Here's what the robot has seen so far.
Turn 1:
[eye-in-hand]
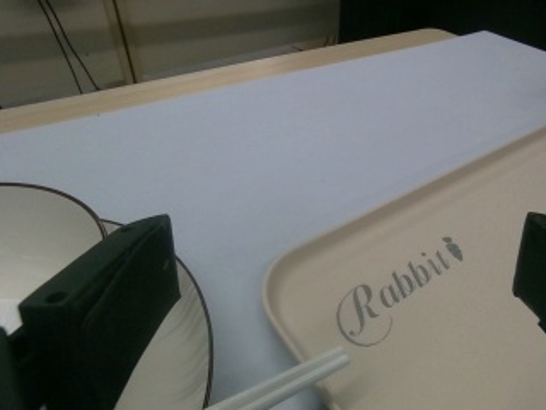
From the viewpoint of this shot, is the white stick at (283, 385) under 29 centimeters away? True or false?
True

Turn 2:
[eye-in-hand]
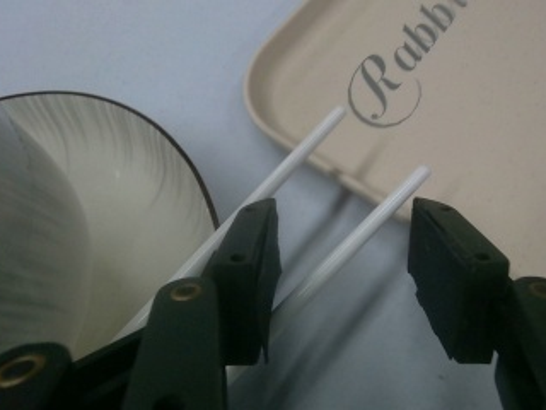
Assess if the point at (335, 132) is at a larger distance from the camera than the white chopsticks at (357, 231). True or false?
True

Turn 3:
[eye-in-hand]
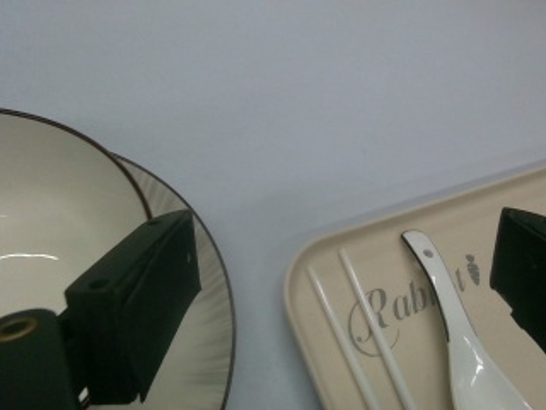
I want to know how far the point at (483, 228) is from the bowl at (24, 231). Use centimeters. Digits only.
26.4

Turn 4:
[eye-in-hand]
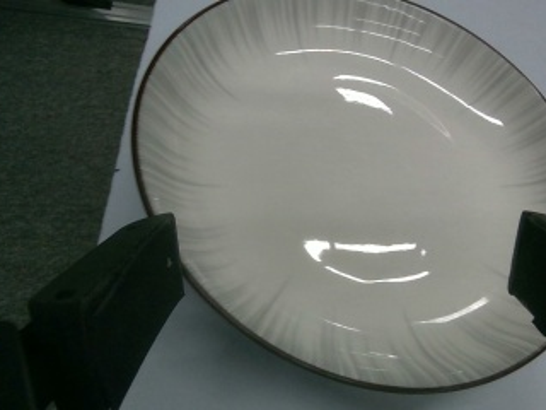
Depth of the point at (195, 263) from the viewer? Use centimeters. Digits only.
11.8

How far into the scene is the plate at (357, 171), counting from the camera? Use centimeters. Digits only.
17.0

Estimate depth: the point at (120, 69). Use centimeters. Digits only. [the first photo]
141.3

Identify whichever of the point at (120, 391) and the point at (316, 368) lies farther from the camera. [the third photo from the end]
point at (316, 368)

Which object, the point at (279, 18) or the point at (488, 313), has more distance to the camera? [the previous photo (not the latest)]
point at (279, 18)

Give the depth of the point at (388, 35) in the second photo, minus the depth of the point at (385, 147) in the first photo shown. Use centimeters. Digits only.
-15.9

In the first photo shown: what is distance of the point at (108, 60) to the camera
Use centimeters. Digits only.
137.5

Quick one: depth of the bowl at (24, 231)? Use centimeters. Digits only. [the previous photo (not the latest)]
18.3

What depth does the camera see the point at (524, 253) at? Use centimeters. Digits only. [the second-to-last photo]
7.9

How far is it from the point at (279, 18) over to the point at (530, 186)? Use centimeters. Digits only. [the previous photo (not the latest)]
24.5

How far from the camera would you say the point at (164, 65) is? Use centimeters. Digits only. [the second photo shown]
18.7

